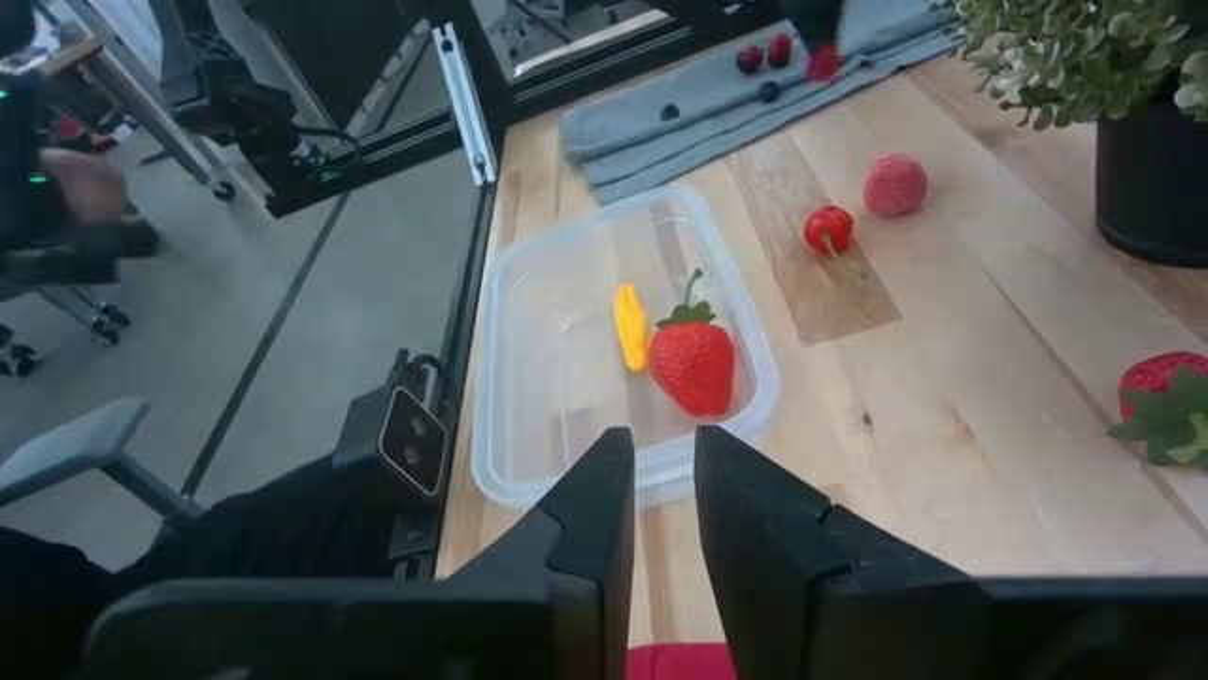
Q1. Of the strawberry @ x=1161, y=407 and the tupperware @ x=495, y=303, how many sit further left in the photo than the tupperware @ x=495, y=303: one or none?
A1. None

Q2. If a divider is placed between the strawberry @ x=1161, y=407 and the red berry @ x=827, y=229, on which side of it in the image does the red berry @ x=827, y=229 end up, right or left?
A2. Left

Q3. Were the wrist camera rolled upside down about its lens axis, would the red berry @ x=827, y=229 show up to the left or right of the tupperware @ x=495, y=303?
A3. Left

